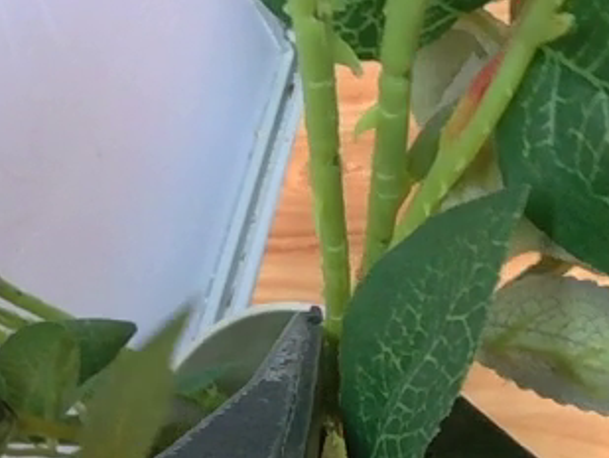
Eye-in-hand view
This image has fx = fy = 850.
- I want to know how far pixel (454,358) is from the camera. [meters] Round it. Format: JSON
- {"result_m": 0.08}
- How far is pixel (523,180) away from pixel (454,358)? [meters] Round it. Format: JSON
- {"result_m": 0.03}
- Need depth of pixel (523,180) from the camera. [meters] Round it. Format: JSON
- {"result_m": 0.10}
- Is pixel (79,38) further away from the camera than pixel (493,50)? Format: JSON
- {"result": true}
- How far is pixel (217,283) from me, looking through this camera? [meters] Round it. Format: JSON
- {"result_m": 0.52}
- Could you check which is nearer to the camera, pixel (525,40) or pixel (75,172)? Format: JSON
- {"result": "pixel (525,40)"}
- What's the distance between pixel (217,283) and pixel (525,40)? [meters] Round it. Format: JSON
- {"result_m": 0.44}
